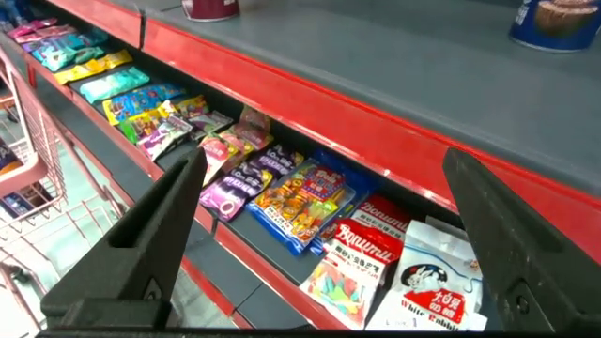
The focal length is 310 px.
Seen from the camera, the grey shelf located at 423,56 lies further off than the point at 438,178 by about 7.8 centimetres.
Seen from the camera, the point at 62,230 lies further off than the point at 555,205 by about 110.3 centimetres.
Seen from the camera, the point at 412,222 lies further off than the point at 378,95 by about 33.1 centimetres.
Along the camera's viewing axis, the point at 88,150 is 147.0 centimetres out.
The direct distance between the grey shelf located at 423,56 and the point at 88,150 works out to 163.7 centimetres.
